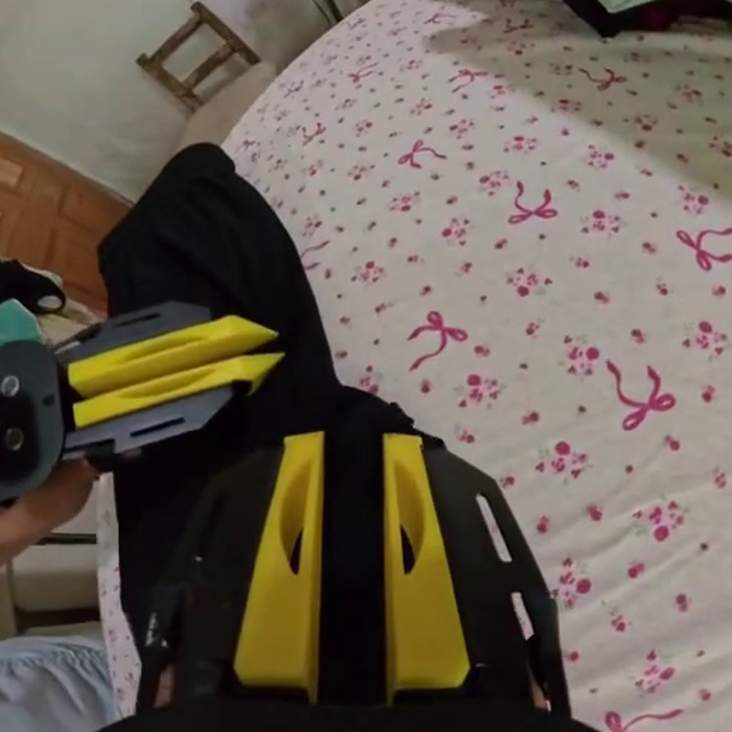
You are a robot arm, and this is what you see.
Looking at point (x=623, y=626) and point (x=85, y=300), the one further back is point (x=85, y=300).
From the viewpoint of this photo, point (x=584, y=570) is 12.9 centimeters away.
In terms of distance to the camera, between point (x=406, y=142) and point (x=491, y=146) the larger belongs to point (x=406, y=142).
The estimated depth of point (x=445, y=375) from the camera is 18.9 centimeters.
